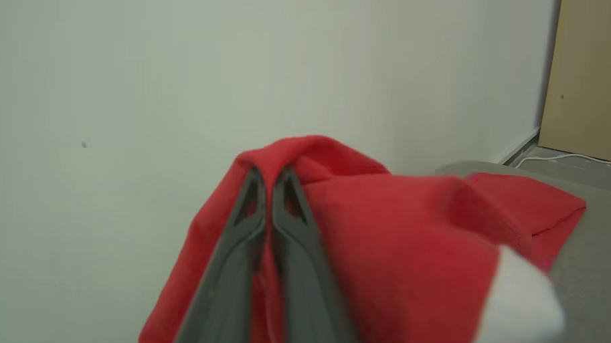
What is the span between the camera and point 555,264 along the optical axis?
441mm

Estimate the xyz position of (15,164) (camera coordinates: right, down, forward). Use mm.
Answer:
(-304, -6, 303)

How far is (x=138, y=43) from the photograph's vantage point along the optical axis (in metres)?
0.355

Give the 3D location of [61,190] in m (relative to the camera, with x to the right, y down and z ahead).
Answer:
(-0.277, 0.024, 0.339)

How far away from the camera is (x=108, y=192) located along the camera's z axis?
14.75 inches

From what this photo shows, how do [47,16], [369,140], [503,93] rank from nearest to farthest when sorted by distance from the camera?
[47,16] → [369,140] → [503,93]

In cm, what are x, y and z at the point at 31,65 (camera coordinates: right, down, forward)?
(-28.1, -10.8, 29.0)

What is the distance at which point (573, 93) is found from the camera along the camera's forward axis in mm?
1171

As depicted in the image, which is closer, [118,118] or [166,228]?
[118,118]

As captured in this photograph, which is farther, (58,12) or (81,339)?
(81,339)

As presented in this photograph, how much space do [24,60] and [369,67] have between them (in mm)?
546

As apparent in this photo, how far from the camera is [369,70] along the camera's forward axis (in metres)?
0.640

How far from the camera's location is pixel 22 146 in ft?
0.994

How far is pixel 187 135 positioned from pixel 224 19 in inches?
6.54

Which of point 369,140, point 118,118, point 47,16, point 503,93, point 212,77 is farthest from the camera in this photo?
point 503,93

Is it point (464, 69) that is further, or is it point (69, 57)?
point (464, 69)

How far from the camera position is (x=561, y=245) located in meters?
0.466

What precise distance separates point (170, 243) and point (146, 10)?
12.17 inches

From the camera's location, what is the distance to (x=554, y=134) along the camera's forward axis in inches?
47.27

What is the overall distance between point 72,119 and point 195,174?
0.171 m

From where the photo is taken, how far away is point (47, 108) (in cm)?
31.0

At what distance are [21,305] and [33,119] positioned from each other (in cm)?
21.7

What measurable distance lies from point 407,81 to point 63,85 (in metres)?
0.643
